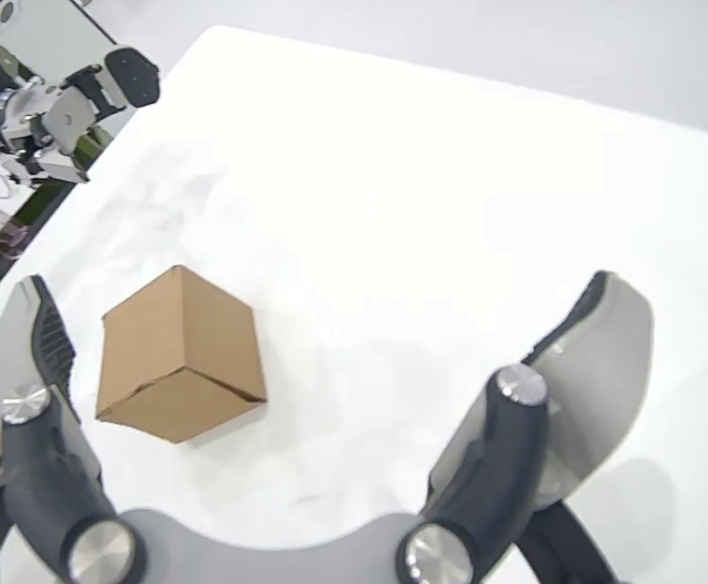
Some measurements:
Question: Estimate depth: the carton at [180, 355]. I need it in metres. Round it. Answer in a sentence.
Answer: The estimated depth of the carton at [180, 355] from the camera is 0.26m.

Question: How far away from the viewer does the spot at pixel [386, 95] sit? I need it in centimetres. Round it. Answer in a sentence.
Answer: The distance from the camera to the spot at pixel [386, 95] is 38cm.

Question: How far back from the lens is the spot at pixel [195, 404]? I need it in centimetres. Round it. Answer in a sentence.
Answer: The spot at pixel [195, 404] appears at a camera distance of 29cm.

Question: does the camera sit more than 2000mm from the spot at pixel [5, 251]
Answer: No

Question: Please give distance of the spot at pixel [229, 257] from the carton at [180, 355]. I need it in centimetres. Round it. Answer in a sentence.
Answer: As the crow flies, the spot at pixel [229, 257] to the carton at [180, 355] is 15cm.

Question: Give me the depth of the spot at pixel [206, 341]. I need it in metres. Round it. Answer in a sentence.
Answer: From the viewpoint of this photo, the spot at pixel [206, 341] is 0.29m away.

